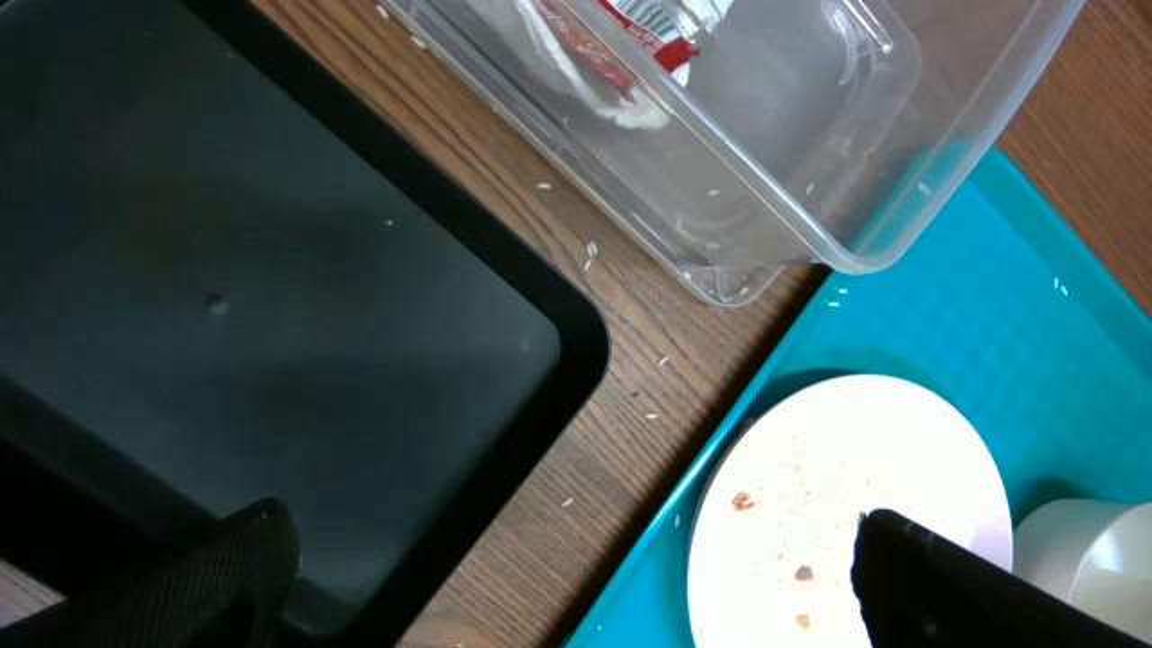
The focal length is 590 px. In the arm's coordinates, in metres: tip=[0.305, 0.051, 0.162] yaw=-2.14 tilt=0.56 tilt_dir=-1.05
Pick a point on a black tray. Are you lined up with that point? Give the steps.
Black tray: at (294, 335)
Where the gripper would land: (468, 412)
Error right in the picture ≈ -0.071 m
Error up in the picture ≈ 0.033 m
Picture right, in the arm's axes = (cos(yaw), sin(yaw)) = (cos(-2.14), sin(-2.14)) = (-0.539, -0.842)
Picture up, in the arm's axes = (-sin(yaw), cos(yaw)) = (0.842, -0.539)
Move = error right × picture right + error up × picture up = -0.071 × (-0.539, -0.842) + 0.033 × (0.842, -0.539) = (0.066, 0.042) m
Target = tip + move = (0.305, 0.051) + (0.066, 0.042) = (0.371, 0.093) m
Length of the move = √(0.066² + 0.042²) = 0.078 m
Lined up (within 0.02 m)? 0.078 ≥ 0.02, so no
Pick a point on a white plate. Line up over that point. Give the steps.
White plate: at (866, 447)
Where the gripper would land: (468, 412)
Error right in the picture ≈ 0.201 m
Error up in the picture ≈ -0.020 m
Picture right, in the arm's axes = (cos(yaw), sin(yaw)) = (cos(-2.14), sin(-2.14)) = (-0.539, -0.842)
Picture up, in the arm's axes = (-sin(yaw), cos(yaw)) = (0.842, -0.539)
Move = error right × picture right + error up × picture up = 0.201 × (-0.539, -0.842) + (-0.020) × (0.842, -0.539) = (-0.125, -0.158) m
Target = tip + move = (0.305, 0.051) + (-0.125, -0.158) = (0.180, -0.107) m
Length of the move = √((-0.125)² + (-0.158)²) = 0.201 m
Lined up already (within 0.02 m)? 0.201 ≥ 0.02, so no
